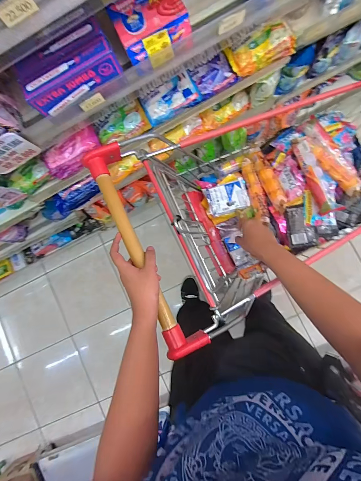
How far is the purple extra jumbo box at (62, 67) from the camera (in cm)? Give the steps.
Opposite edges: (24, 96), (109, 44)
True span ≈ 20.3 cm
Apparent span = √((109 − 24)² + (96 − 44)²) = 100 px
Focal length ≈ 250 px
Distance from the camera = focal length × true span ÷ apparent span = 250 × 20.3 ÷ 100 = 50.8 cm
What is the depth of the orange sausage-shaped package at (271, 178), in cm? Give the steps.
Opposite edges: (254, 152), (284, 211)
True span ≈ 18.5 cm
Apparent span = √((284 − 254)² + (211 − 152)²) = 66 px
Distance from the camera = focal length × true span ÷ apparent span = 250 × 18.5 ÷ 66 = 70.1 cm
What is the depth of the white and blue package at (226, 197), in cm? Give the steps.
Opposite edges: (208, 204), (247, 192)
True span ≈ 12.1 cm
Apparent span = √((247 − 208)² + (204 − 192)²) = 41 px
Distance from the camera = focal length × true span ÷ apparent span = 250 × 12.1 ÷ 41 = 73.8 cm
